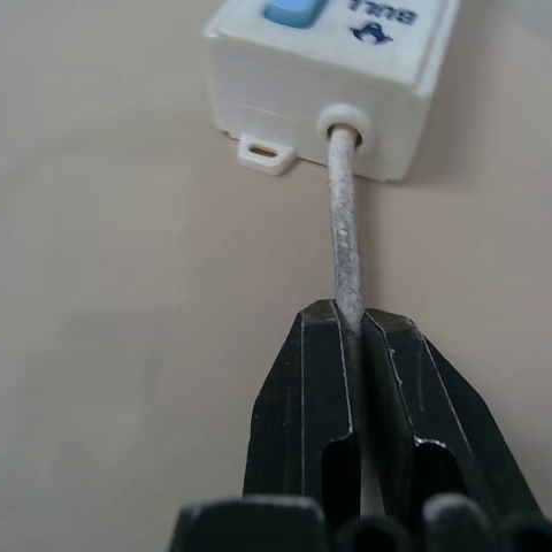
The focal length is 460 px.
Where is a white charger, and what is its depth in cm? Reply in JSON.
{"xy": [303, 68], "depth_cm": 12.2}
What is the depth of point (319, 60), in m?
0.119
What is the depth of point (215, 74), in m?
0.129
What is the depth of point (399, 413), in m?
0.065
